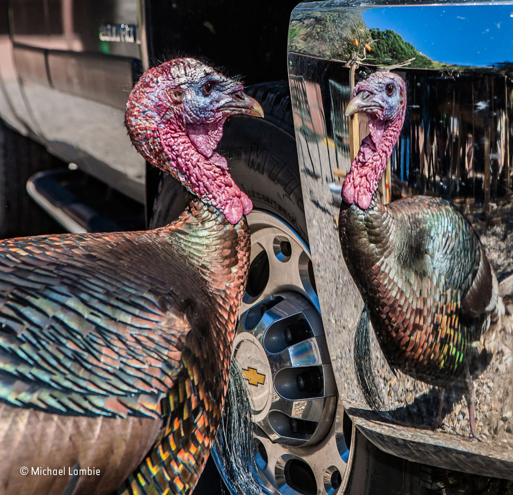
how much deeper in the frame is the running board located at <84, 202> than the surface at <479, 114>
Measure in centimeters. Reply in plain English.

Just about 108 cm.

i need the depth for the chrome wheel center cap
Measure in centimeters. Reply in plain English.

Approximately 125 cm.

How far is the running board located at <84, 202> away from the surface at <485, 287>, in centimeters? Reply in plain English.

roughly 119 cm

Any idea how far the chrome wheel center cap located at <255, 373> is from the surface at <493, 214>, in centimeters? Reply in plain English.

Around 46 cm, point to point.

